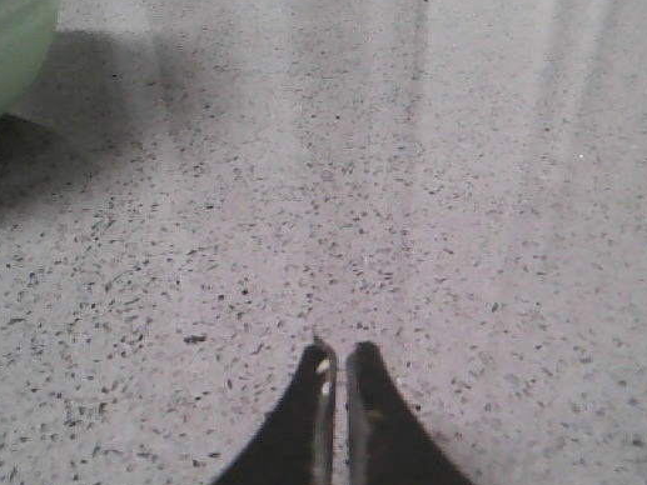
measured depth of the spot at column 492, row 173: 24.8 centimetres
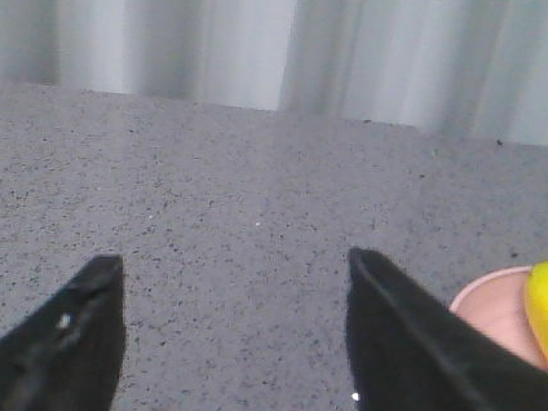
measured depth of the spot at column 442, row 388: 8.4 centimetres
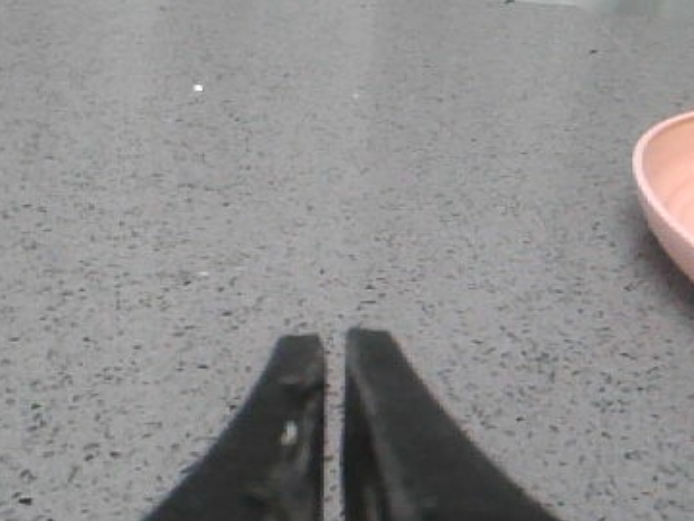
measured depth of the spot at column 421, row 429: 8.9 centimetres
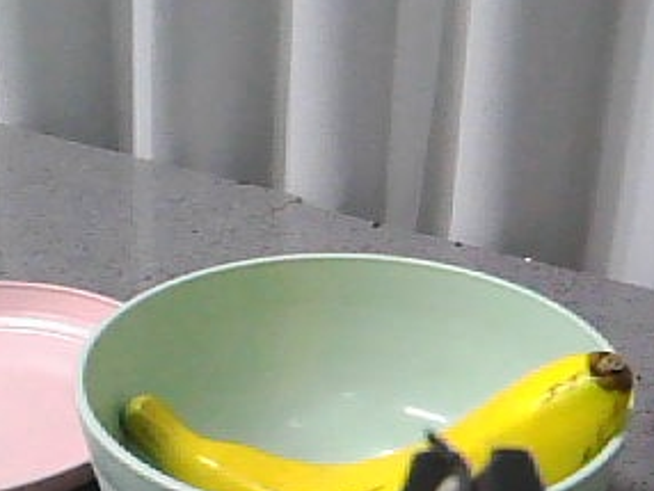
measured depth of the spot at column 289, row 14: 83.7 centimetres
